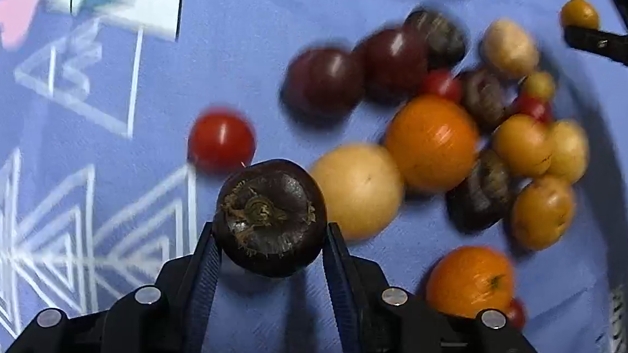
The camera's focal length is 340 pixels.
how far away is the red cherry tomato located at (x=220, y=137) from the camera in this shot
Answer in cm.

14 cm

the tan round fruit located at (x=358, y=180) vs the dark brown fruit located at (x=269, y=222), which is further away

the tan round fruit

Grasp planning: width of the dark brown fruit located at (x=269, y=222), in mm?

37 mm

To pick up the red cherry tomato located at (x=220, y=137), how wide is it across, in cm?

3 cm

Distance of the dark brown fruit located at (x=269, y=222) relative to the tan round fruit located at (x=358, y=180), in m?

0.05 m

